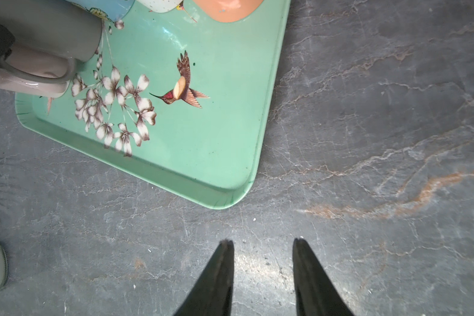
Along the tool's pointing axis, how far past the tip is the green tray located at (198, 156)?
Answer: About 0.121 metres
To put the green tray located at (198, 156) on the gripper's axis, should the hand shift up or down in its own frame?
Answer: Down
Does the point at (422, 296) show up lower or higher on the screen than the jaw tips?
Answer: Lower
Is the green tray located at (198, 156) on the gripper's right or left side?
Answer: Left
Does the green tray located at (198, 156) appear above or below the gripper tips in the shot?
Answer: Above
